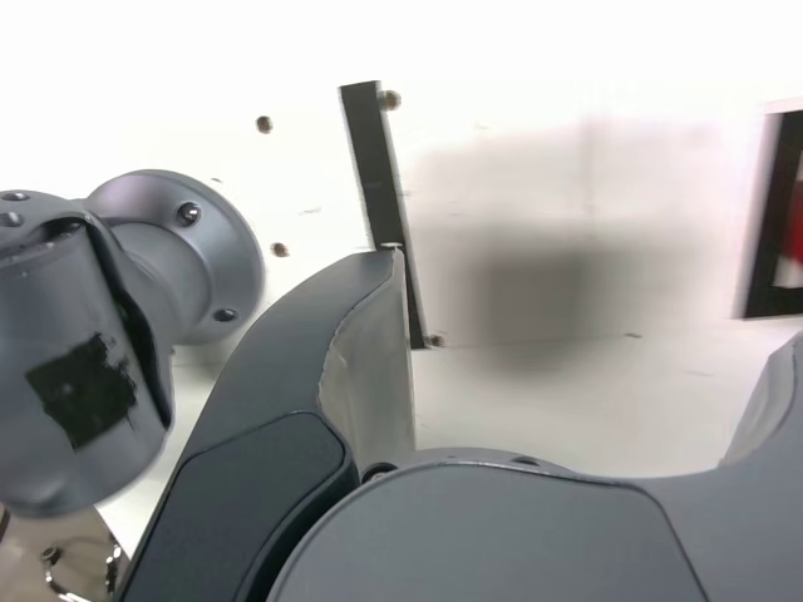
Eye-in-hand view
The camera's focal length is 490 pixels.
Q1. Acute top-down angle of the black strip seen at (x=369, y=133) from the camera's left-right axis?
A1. 79 degrees

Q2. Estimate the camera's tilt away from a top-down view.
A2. 29 degrees

